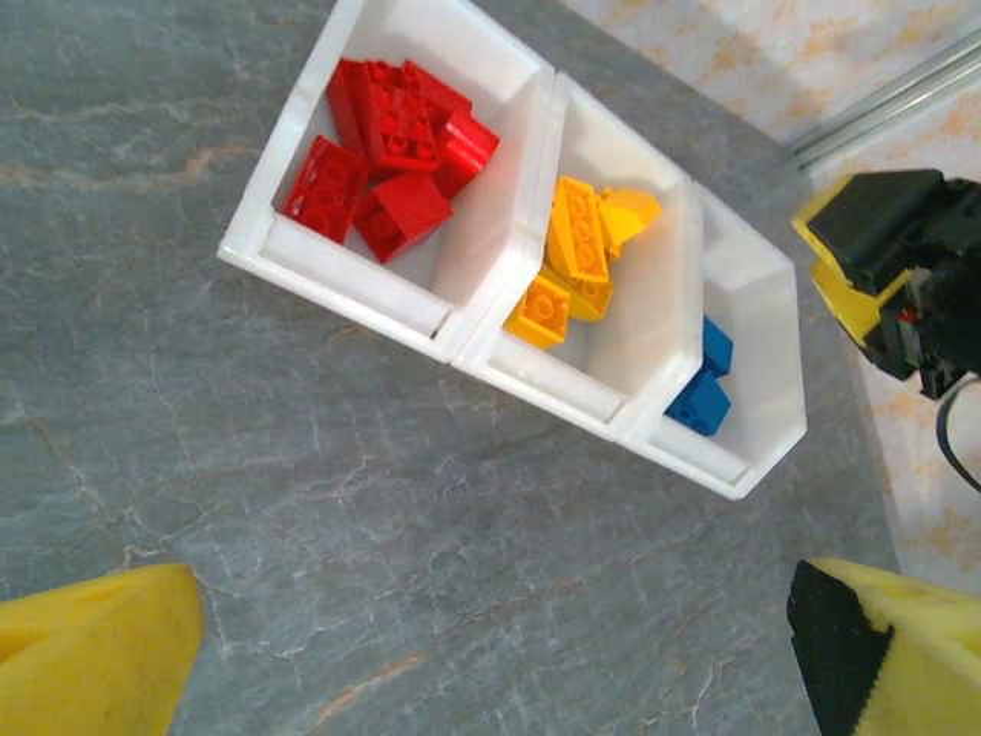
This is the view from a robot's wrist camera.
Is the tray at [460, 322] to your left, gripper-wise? yep
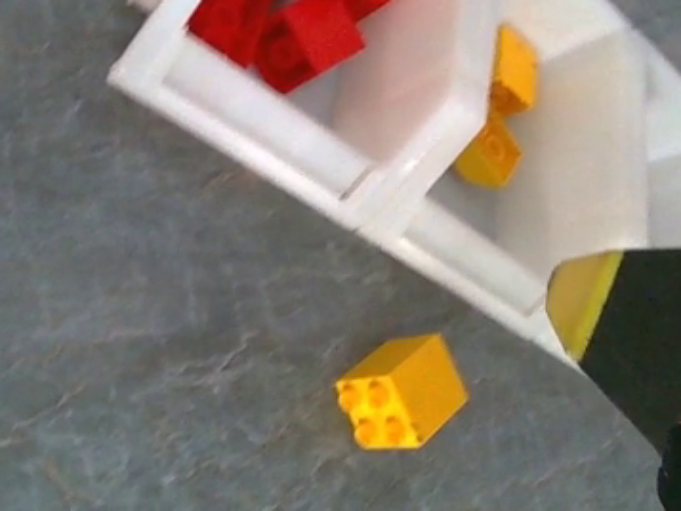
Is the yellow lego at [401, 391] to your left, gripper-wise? nope
